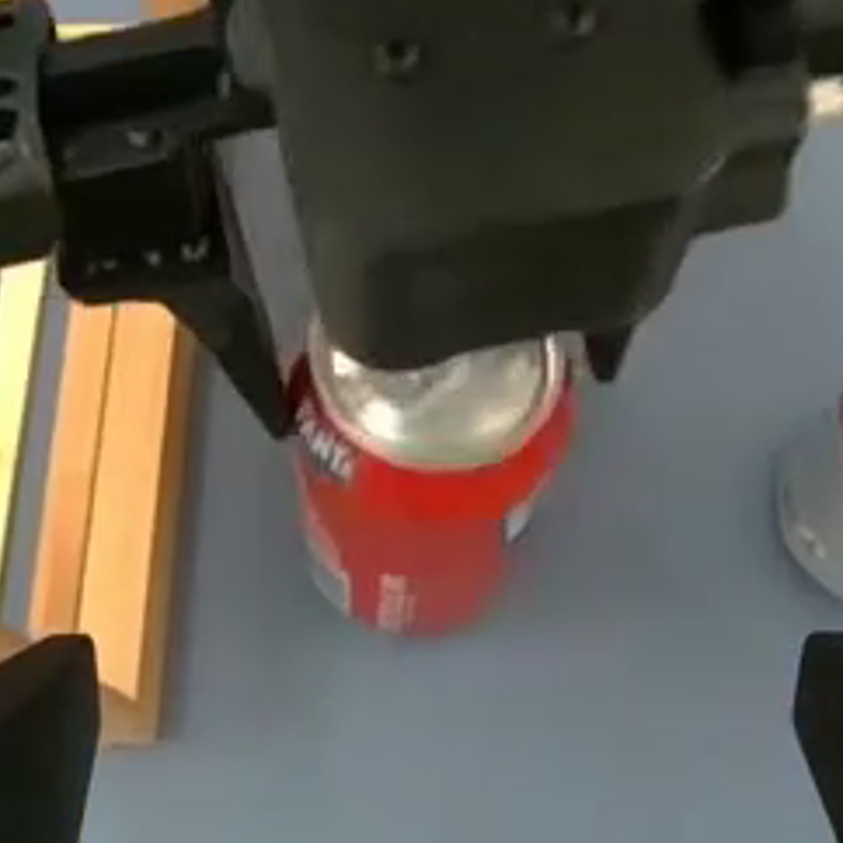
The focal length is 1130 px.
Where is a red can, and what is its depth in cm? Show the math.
Position in the image: (423, 485)
Endpoints: (299, 478), (543, 488)
Apparent span = sqrt((543 - 299)^2 + (488 - 478)^2) = 244 px
Physical span ≈ 5.4 cm
Distance = focal length * physical span / apparent span = 1130 * 5.4 / 244 = 25.0 cm
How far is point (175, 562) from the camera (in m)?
0.364
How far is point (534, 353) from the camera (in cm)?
22.9
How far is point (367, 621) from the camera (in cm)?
34.5
